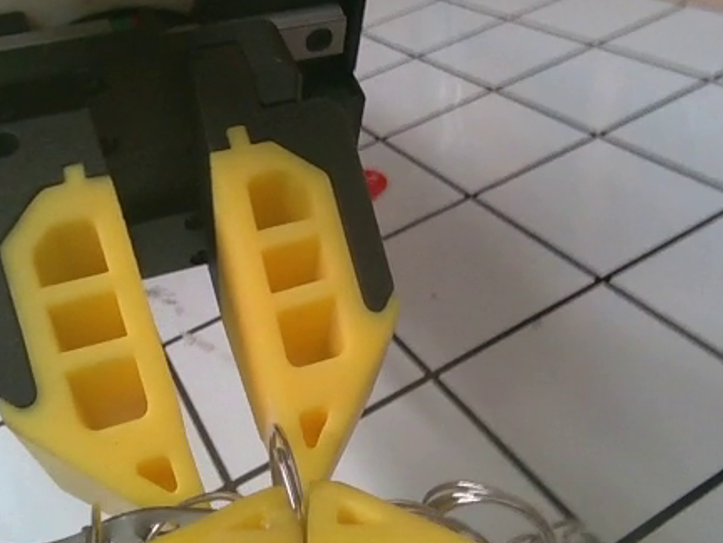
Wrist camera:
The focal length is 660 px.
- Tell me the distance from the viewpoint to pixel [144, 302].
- Around 10.4 centimetres.
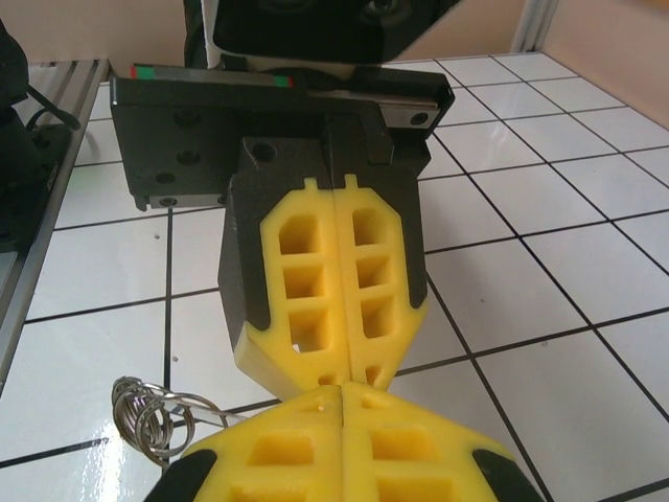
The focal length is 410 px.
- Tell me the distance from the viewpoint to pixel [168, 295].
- Around 31.1 centimetres.
